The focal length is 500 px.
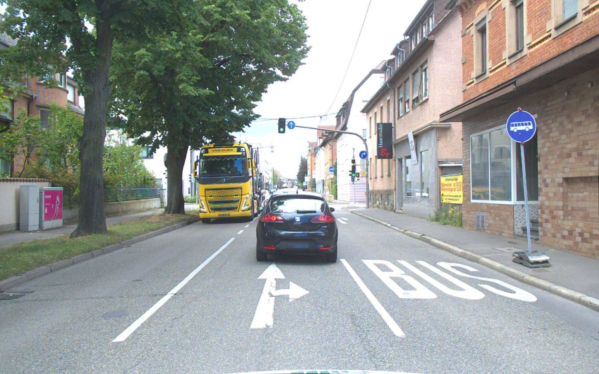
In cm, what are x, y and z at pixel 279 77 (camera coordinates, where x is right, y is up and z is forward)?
(-132, 540, 2680)

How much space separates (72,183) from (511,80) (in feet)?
60.4

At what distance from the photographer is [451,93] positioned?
844 inches

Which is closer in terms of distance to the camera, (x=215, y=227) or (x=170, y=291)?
(x=170, y=291)

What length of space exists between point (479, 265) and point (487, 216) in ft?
17.8

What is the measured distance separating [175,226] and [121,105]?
243 inches

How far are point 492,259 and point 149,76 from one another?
15.3 m

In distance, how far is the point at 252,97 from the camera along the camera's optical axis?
28.1 metres

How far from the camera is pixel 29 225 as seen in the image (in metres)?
18.1

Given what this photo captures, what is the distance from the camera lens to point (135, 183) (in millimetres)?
33409

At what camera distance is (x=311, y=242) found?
9971mm

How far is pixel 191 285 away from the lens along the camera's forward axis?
8345mm

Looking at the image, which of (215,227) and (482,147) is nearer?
(482,147)

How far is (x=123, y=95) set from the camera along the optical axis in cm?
2059

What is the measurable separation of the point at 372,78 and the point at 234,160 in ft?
104

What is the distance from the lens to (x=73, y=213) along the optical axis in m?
22.8

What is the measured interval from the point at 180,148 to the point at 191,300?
17935mm

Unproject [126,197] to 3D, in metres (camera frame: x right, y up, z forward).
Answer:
(-10.97, -0.80, 31.06)

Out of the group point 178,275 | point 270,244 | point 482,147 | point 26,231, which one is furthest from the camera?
point 26,231

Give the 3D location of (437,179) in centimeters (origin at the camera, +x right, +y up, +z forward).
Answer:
(565, 17, 2134)

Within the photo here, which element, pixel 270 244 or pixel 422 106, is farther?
pixel 422 106

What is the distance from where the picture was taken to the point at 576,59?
9.51m

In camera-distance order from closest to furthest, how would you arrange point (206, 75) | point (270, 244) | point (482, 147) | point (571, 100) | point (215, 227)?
point (270, 244) < point (571, 100) < point (482, 147) < point (215, 227) < point (206, 75)
